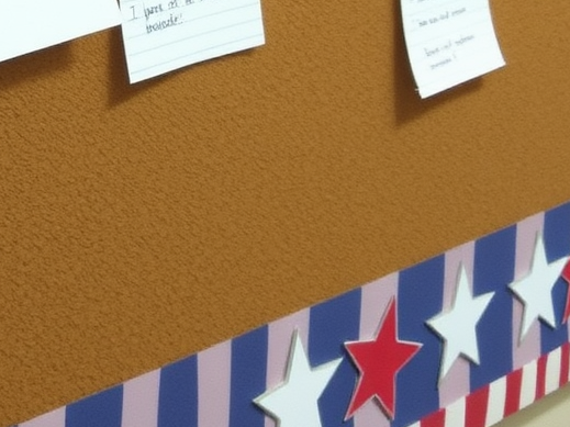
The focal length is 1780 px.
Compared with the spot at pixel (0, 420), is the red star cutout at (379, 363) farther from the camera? Yes.
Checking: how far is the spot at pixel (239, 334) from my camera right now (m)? Looks like 1.053 m.
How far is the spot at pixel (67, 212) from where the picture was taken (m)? The camera is 0.963 m from the spot at pixel (67, 212).
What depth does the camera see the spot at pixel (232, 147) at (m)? It's 1.036 m away.
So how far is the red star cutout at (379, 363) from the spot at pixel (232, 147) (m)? Straight line: 0.205 m.
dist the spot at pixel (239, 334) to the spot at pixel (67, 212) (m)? Roughly 0.157 m in a straight line.
